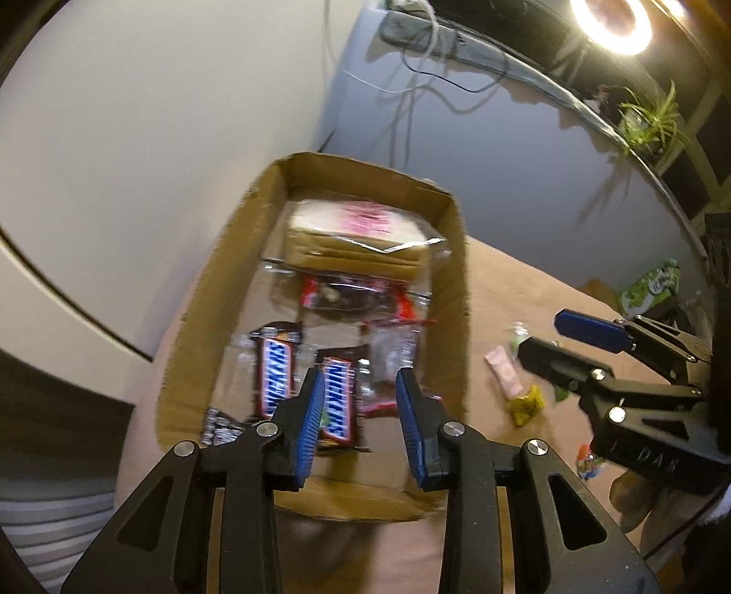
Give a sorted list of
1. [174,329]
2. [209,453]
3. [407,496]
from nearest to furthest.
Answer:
[209,453] → [407,496] → [174,329]

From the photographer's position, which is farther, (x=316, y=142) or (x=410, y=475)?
(x=316, y=142)

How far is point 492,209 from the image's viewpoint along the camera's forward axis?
65.7cm

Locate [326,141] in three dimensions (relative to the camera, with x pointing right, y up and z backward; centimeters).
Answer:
(-8.5, 40.4, -61.3)

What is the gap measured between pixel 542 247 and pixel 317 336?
79.1cm

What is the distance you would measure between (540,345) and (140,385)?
26.9 centimetres

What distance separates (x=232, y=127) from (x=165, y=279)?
147mm

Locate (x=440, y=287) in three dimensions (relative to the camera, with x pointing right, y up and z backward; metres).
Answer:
(0.067, 0.014, -0.227)

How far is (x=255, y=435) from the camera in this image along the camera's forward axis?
0.074 m

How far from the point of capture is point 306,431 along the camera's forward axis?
0.266 ft

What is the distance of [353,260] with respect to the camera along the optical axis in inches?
7.38

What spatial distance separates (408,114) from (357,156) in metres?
0.175

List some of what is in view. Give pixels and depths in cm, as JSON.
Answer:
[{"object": "yellow wrapper", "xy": [526, 407], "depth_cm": 20.9}, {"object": "long cardboard box", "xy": [219, 291], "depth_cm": 17.1}, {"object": "pink packet", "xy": [501, 373], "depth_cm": 22.4}]

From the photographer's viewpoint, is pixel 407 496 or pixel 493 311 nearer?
pixel 407 496

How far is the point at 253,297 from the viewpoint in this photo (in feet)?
0.697

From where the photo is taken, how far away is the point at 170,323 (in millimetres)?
206

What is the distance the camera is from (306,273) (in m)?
0.194

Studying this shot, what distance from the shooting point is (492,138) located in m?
0.495
